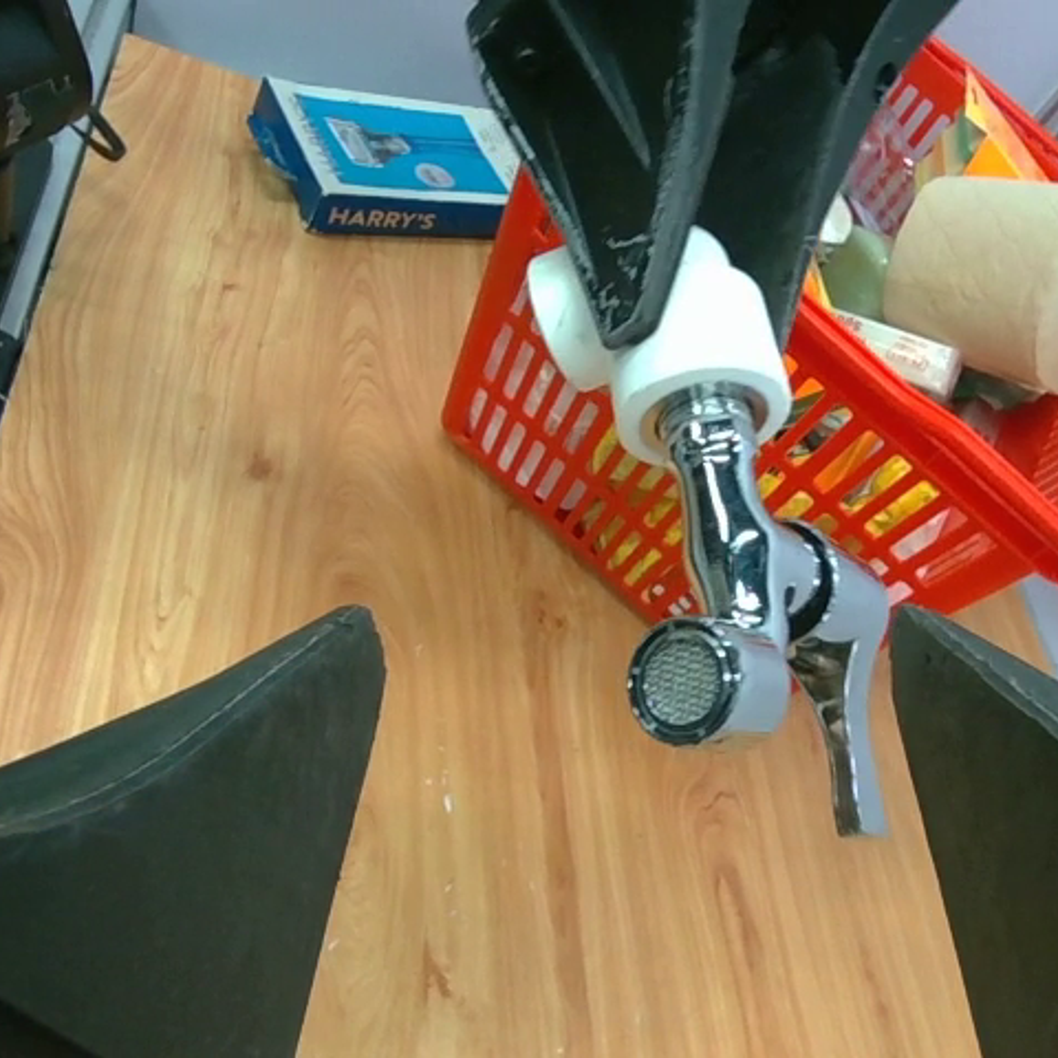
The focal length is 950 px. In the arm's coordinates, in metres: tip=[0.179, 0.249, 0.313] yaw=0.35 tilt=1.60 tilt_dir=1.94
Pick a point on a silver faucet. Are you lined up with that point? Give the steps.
Silver faucet: pixel (794, 600)
Going straight down, the gripper lands at: (215, 1041)
Error right in the picture ~ 0.042 m
Error up in the picture ~ 0.026 m
Picture right, in the arm's axes = (cos(yaw), sin(yaw)) = (cos(0.35), sin(0.35)) = (0.939, 0.343)
Picture up, in the arm's axes = (-sin(yaw), cos(yaw)) = (-0.343, 0.939)
Move = error right * picture right + error up * picture up = 0.042 * (0.939, 0.343) + 0.026 * (-0.343, 0.939) = (0.031, 0.039) m
Target = tip + move = (0.179, 0.249) + (0.031, 0.039) = (0.210, 0.288) m
Distance to move = sqrt(0.031**2 + 0.039**2) = 0.050 m
Lined up (within 0.02 m)? 0.050 >= 0.02, so no
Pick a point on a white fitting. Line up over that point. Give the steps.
White fitting: pixel (710, 347)
Going straight down, the gripper lands at: (215, 1041)
Error right in the picture ~ 0.012 m
Error up in the picture ~ 0.063 m
Picture right, in the arm's axes = (cos(yaw), sin(yaw)) = (cos(0.35), sin(0.35)) = (0.939, 0.343)
Picture up, in the arm's axes = (-sin(yaw), cos(yaw)) = (-0.343, 0.939)
Move = error right * picture right + error up * picture up = 0.012 * (0.939, 0.343) + 0.063 * (-0.343, 0.939) = (-0.010, 0.063) m
Target = tip + move = (0.179, 0.249) + (-0.010, 0.063) = (0.169, 0.312) m
Distance to move = sqrt((-0.010)**2 + 0.063**2) = 0.064 m
Already lined up (within 0.02 m)? 0.064 >= 0.02, so no
